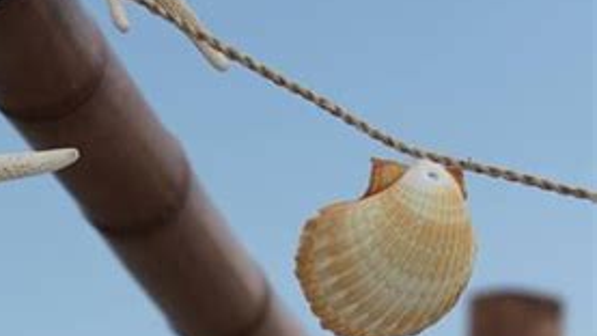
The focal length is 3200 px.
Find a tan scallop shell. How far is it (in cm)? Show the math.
Pixel: (389, 255)
Opposite edges: (322, 324), (460, 173)
Apparent span = √((460 - 322)² + (324 - 173)²) = 205 px
Real span ≈ 5.8 cm
Depth = focal length · real span / apparent span = 3200 · 5.8 / 205 = 90.5 cm
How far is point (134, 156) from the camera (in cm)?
112.7
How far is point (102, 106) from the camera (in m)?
1.08
